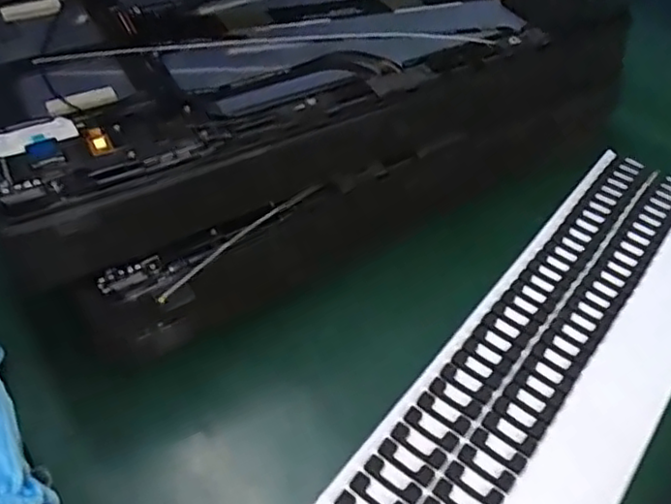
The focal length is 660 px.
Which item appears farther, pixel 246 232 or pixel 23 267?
pixel 246 232

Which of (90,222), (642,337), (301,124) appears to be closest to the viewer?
(90,222)

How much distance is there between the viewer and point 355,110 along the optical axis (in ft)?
0.710

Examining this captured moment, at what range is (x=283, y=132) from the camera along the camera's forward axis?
211mm

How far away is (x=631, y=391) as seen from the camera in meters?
0.224

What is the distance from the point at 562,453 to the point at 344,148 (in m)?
0.123

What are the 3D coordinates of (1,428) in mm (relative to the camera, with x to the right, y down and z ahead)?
(-85, 45, 185)

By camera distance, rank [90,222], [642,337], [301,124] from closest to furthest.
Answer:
1. [90,222]
2. [301,124]
3. [642,337]

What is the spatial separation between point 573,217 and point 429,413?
117mm

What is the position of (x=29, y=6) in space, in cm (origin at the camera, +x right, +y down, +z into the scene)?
(-11.5, -9.3, 26.1)

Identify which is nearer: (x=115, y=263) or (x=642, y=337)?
(x=115, y=263)

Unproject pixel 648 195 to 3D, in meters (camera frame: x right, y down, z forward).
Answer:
(0.145, -0.026, 0.289)

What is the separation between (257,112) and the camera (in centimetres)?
21.5

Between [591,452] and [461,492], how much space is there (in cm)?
4.6

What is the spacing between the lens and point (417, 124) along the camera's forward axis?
23.2cm

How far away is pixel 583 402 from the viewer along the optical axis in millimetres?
221

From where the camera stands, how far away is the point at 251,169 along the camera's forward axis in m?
0.209

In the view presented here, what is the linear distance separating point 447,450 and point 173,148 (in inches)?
4.98

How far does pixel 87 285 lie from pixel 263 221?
0.056m

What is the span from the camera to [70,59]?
0.775 feet

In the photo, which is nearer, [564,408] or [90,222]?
[90,222]

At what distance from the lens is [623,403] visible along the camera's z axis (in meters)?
0.221

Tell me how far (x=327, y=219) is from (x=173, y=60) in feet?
0.256
